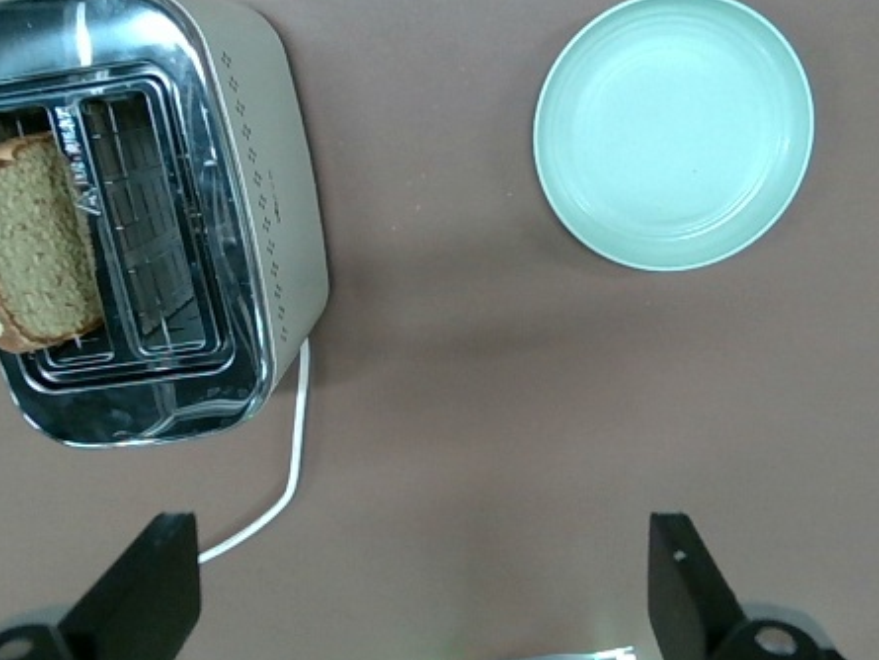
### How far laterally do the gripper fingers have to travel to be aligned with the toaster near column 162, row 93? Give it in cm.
left by 14.7

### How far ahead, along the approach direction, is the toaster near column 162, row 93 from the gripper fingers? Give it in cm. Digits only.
23.0

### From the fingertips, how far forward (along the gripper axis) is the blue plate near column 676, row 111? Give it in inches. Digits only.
15.9

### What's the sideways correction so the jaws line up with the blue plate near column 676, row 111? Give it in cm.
right by 15.6

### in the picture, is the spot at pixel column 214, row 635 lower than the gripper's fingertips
yes

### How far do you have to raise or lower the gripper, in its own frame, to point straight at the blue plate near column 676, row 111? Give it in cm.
up by 12.0

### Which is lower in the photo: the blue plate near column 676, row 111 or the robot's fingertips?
the robot's fingertips

